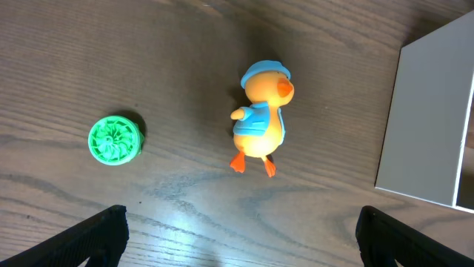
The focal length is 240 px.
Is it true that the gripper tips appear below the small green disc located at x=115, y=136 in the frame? Yes
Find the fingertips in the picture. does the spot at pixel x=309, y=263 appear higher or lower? Lower
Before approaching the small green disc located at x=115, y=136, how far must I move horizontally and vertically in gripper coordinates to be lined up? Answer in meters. Left 0.128 meters, down 0.040 meters
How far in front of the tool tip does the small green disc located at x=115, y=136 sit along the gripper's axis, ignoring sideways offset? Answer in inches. 6.0 inches
